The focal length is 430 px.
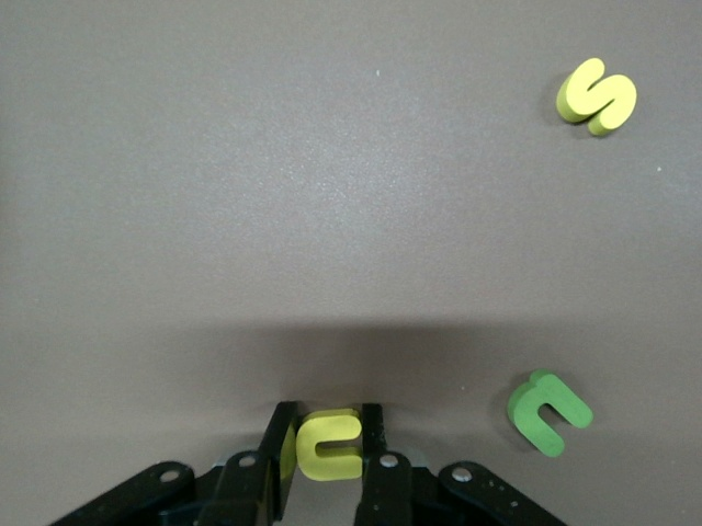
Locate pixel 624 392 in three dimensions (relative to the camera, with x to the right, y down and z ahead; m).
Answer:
(0.099, 0.046, 0.154)

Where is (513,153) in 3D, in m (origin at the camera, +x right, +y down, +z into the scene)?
(0.058, -0.041, 0.153)

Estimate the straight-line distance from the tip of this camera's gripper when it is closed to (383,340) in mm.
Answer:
43

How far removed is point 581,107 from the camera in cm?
14.6

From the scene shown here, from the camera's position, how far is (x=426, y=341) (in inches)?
6.08

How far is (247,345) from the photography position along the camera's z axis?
15.5 centimetres

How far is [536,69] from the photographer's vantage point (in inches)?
6.03

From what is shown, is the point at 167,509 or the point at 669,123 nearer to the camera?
the point at 167,509

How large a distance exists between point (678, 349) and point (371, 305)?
11.4 cm

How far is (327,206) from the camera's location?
154mm

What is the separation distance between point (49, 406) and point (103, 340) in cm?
3.2

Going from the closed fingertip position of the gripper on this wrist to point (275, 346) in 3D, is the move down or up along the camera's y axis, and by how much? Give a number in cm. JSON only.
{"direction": "up", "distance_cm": 3.3}

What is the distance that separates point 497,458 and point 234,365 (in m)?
0.102

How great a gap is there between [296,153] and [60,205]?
0.089 meters

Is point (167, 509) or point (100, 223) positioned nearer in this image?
point (167, 509)

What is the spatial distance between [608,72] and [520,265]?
77 millimetres

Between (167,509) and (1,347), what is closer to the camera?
(167,509)

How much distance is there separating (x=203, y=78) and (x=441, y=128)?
0.088 m

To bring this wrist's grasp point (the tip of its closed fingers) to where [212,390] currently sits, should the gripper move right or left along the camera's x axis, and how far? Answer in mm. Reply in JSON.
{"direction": "left", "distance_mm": 42}

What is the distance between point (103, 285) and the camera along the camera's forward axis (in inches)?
6.09

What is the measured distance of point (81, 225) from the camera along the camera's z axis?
0.155m

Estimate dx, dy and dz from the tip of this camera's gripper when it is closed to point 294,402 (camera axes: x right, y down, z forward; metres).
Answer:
(-0.011, -0.013, -0.010)

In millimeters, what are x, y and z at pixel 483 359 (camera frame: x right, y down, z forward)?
(47, 34, 155)

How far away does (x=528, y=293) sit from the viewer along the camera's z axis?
0.506ft

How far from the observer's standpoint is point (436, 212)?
0.154m
